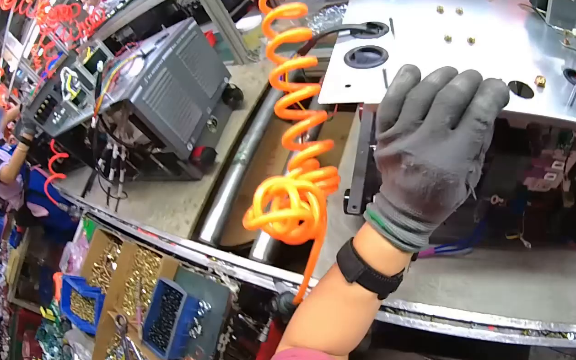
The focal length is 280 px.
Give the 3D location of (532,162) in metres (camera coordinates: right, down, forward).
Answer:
(0.287, -0.031, 0.240)

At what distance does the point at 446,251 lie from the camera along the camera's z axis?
380 millimetres

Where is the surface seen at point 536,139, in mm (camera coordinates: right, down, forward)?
(276, -56, 223)

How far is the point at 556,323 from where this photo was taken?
0.791 feet

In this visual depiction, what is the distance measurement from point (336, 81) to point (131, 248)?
58.1 cm

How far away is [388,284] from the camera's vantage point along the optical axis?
0.783ft

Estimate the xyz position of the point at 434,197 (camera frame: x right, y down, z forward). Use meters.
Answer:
(0.104, 0.011, 0.182)

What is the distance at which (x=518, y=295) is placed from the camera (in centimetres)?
29.4

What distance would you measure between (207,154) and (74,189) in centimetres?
92.6

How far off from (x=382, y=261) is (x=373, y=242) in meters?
0.020

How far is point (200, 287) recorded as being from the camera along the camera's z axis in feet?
1.601

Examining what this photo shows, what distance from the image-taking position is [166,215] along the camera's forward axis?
66.2 centimetres

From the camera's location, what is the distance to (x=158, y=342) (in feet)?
1.397

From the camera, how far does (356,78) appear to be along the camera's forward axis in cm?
22.7

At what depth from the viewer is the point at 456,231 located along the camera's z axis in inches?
15.22

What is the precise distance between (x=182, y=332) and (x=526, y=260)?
0.602m
